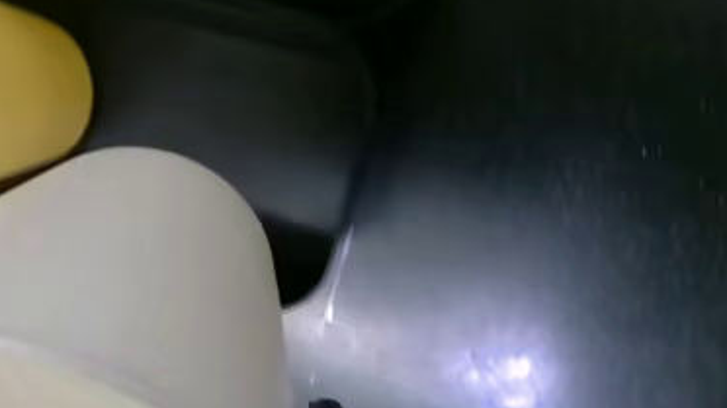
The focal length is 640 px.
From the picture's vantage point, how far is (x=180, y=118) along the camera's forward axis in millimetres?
225

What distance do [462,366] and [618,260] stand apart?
0.195 feet

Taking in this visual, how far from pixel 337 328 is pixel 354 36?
0.327ft

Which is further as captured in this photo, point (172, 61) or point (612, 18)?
point (172, 61)

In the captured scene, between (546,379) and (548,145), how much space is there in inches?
2.99

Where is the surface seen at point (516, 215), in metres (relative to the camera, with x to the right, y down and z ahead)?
(0.047, 0.004, 0.209)

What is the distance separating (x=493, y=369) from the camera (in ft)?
0.713

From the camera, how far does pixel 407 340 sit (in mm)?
221

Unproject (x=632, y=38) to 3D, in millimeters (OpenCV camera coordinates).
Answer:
(77, -48, 195)

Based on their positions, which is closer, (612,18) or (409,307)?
(612,18)

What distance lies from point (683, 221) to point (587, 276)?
0.031 meters

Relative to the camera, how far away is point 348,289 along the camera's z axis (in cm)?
22.2

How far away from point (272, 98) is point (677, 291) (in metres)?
0.140

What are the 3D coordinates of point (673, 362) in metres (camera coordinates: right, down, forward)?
(0.094, 0.048, 0.207)

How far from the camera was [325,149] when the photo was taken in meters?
0.216

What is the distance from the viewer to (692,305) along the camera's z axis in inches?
8.01

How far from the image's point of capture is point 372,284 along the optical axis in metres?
0.220

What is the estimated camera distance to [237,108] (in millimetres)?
220

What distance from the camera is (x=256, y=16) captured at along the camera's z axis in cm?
20.6

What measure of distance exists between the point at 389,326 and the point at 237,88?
0.097m
